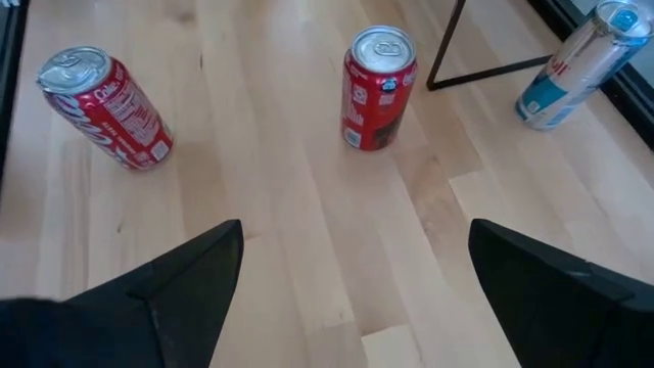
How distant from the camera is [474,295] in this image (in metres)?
0.308

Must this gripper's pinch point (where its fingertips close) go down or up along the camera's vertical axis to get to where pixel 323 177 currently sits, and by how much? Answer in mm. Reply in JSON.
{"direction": "up", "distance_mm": 25}

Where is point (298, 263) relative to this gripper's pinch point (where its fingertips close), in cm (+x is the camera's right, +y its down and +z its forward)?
(-3.9, 5.8, 21.1)

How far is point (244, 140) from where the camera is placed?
0.380m

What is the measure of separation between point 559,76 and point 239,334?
391 millimetres

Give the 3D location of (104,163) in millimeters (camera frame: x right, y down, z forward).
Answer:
(-248, -23, 366)

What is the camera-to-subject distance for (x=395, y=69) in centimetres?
26.7

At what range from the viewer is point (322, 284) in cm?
31.1

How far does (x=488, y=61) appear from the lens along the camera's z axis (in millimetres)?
436

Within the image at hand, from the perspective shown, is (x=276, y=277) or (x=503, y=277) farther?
(x=276, y=277)

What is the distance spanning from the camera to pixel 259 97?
0.407 m

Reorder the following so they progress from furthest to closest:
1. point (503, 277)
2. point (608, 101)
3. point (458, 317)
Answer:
point (608, 101) → point (458, 317) → point (503, 277)

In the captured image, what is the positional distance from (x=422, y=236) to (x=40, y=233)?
383 mm

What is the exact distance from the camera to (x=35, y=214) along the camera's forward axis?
1.116 feet

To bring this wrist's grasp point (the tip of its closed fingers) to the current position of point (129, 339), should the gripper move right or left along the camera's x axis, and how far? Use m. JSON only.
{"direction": "left", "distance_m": 0.044}

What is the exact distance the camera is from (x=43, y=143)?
37.7 centimetres

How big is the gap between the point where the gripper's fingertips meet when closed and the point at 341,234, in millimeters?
226

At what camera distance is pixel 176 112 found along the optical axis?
39.7 cm

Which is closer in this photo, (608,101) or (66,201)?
(66,201)

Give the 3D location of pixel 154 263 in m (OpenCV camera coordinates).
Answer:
(-0.039, 0.018, 0.075)

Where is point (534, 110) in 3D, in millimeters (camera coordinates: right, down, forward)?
(232, -82, 370)

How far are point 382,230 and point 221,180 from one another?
178 millimetres

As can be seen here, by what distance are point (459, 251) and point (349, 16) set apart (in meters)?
0.352

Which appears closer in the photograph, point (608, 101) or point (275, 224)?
point (275, 224)

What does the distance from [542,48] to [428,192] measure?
283 millimetres

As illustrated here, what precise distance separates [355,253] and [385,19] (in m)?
0.337

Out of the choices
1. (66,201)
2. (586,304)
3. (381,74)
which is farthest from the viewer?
(66,201)
